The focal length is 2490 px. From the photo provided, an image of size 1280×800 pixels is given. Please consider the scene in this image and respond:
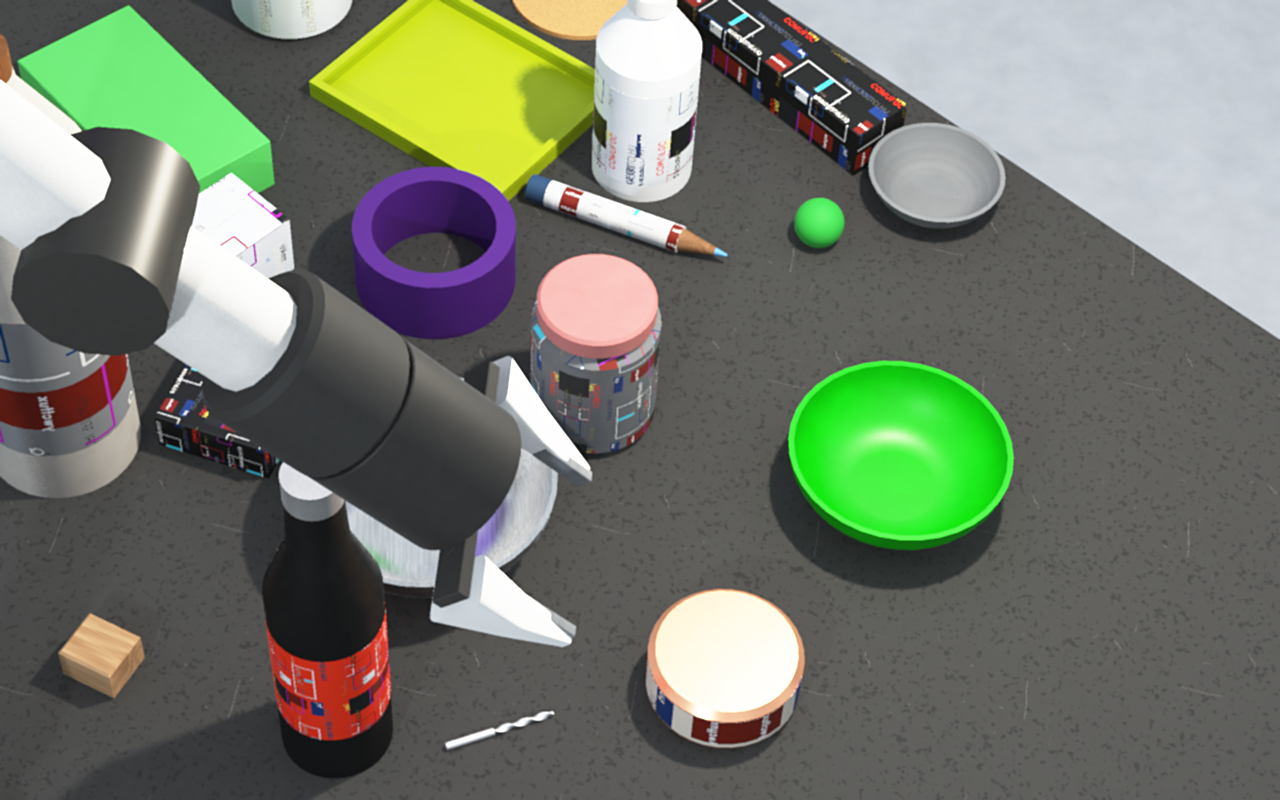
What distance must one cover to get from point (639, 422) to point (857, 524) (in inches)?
5.52

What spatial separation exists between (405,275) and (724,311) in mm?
201

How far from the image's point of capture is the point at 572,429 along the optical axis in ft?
4.734

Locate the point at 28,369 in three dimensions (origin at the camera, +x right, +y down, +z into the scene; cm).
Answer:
(-32.9, -1.6, 133.7)

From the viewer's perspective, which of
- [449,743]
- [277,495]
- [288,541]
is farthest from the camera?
[277,495]

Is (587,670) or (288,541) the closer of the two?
(288,541)

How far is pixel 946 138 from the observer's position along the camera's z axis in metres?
1.612

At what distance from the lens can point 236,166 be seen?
1551 millimetres

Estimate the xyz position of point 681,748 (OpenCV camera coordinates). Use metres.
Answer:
(0.022, 0.188, 1.343)

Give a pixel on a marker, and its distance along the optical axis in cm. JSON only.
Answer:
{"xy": [616, 216], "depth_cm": 156.3}

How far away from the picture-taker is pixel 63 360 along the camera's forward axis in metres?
1.340

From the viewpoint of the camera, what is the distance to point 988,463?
1.447 m

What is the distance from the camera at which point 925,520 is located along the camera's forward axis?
56.69 inches

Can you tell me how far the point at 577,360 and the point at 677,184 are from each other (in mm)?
235

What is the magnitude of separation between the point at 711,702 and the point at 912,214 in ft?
1.275

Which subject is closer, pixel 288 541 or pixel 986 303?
pixel 288 541

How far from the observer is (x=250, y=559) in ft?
4.620

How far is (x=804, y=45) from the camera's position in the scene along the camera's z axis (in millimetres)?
1634
